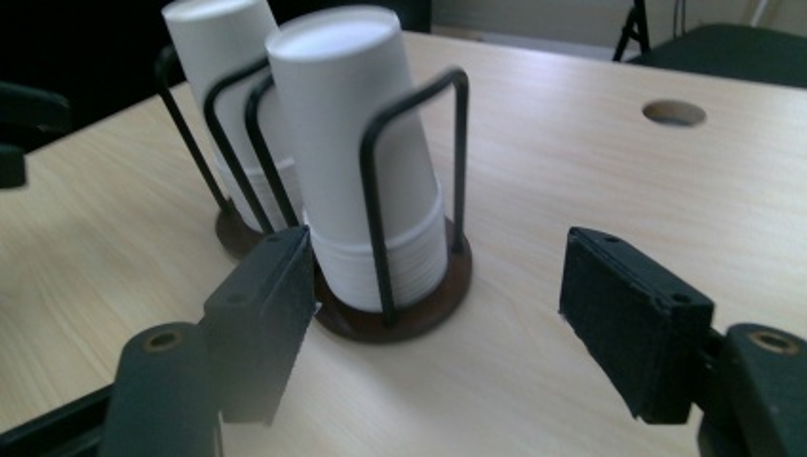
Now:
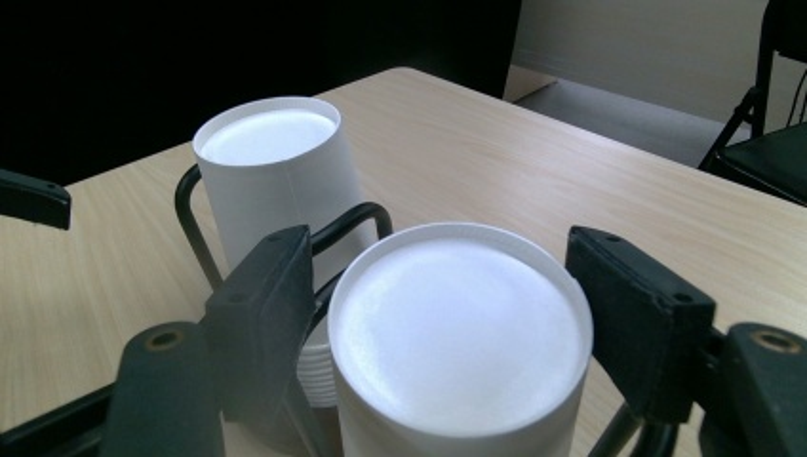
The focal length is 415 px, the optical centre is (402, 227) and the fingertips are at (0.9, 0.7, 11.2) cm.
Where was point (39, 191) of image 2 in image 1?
[41, 97]
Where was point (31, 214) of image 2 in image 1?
[36, 122]
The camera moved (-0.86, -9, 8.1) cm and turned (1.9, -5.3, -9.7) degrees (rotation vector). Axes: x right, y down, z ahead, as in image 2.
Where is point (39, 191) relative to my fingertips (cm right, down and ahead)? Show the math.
Match in image 1: (41, 97)
Lens distortion: small
Without the rotation = (41, 97) rotated by (-1.9, 5.3, 9.7) degrees = (130, 69)
Disparity in y = 69 - 191 = -122 px
Pixels from centre = 69 - 227 = -158 px
Depth = (focal length * move down - pixels from centre * move ahead) / disparity = (415 * (-9) - (-158) * 8.1) / (-122) = (-3735 - (-1279.8)) / (-122) = -2455.2 / (-122) = 20.1 cm
Right of the camera ≈ -17.8 cm
Down from the camera ≈ -1.8 cm
From the fingertips = (right, down, depth) - fingertips = (-17.8, -1.8, 20.1) - (0.9, 0.7, 11.2) = (-18.7, -2.5, 8.9) cm
Would the fingertips close on that exact spot? no
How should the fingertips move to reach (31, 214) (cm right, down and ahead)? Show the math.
Match in image 1: (36, 122)
Lens distortion: small
Without the rotation = (36, 122) rotated by (-1.9, 5.3, 9.7) degrees = (121, 91)
Disparity in y = 91 - 214 = -123 px
Pixels from centre = 91 - 227 = -136 px
Depth = (focal length * move down - pixels from centre * move ahead) / disparity = (415 * (-9) - (-136) * 8.1) / (-123) = (-3735 - (-1101.6)) / (-123) = -2633.4 / (-123) = 21.4 cm
Right of the camera ≈ -19.3 cm
Down from the camera ≈ -0.7 cm
From the fingertips = (right, down, depth) - fingertips = (-19.3, -0.7, 21.4) - (0.9, 0.7, 11.2) = (-20.2, -1.4, 10.2) cm
Would the fingertips close on that exact spot? no
